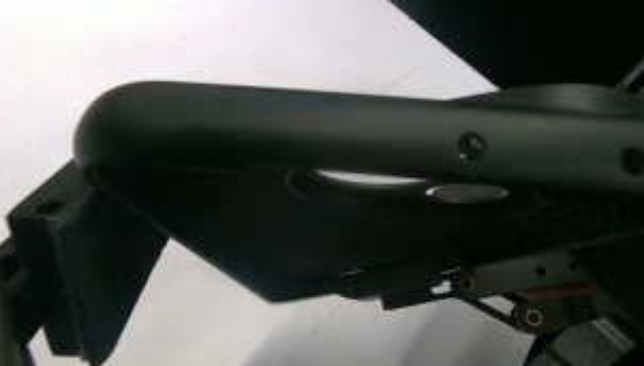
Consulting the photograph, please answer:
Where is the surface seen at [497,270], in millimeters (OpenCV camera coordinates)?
(54, 27, 140)

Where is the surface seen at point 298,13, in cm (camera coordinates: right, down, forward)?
(-2.1, -15.3, 42.0)

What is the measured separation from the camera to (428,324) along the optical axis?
276 millimetres

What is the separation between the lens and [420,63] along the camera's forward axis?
449mm

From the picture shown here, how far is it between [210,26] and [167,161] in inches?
12.86

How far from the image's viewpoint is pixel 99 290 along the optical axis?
0.077m

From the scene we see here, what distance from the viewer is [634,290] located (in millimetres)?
81

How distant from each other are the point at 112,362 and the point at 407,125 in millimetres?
196

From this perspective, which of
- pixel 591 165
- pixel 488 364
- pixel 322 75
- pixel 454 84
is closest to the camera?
pixel 591 165

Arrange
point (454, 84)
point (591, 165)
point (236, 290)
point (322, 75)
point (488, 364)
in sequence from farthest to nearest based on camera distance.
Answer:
point (454, 84), point (322, 75), point (488, 364), point (236, 290), point (591, 165)

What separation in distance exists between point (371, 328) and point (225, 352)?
0.083 metres

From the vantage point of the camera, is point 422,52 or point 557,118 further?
point 422,52

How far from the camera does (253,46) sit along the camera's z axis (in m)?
0.369

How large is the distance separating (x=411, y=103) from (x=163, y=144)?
34 millimetres

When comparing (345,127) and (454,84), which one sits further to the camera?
(454,84)

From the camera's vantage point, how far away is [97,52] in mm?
304

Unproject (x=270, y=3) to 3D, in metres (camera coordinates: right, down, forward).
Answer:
(-0.045, -0.160, 0.412)

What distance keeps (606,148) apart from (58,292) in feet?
0.268

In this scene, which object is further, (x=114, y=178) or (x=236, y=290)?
(x=236, y=290)

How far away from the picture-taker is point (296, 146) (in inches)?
2.44

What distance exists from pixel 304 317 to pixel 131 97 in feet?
0.670

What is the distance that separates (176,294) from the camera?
0.760 ft

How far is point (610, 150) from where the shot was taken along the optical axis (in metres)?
0.061
